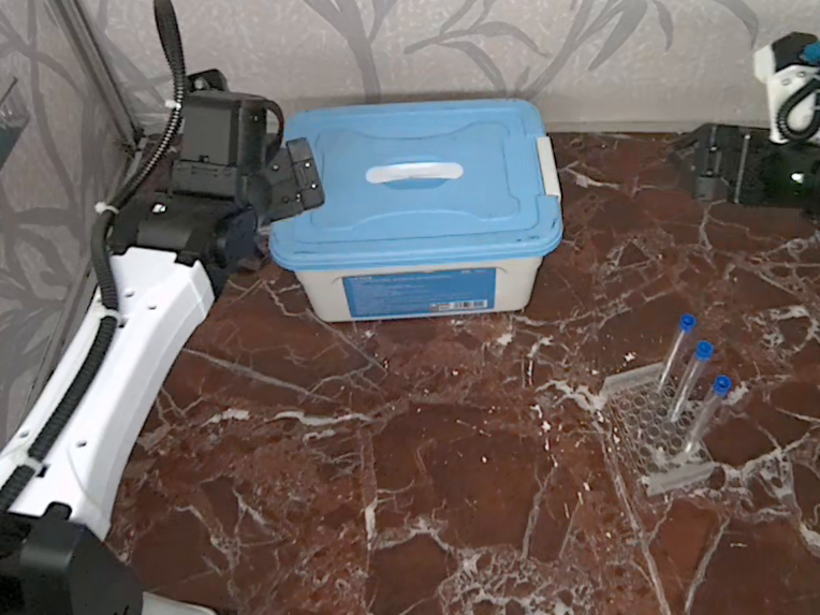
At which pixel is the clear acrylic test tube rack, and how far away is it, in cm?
(672, 455), 89.9 cm
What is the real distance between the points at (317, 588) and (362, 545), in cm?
6.0
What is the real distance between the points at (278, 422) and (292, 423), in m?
0.016
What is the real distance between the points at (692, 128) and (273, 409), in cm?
76.3
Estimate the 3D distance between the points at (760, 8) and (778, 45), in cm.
49.1
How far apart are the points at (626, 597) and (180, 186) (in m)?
0.605
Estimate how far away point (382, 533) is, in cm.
85.2
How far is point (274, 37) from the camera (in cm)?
115.0
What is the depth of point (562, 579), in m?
0.823
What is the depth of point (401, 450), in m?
0.913
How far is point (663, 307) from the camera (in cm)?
103.5
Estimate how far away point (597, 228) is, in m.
1.121
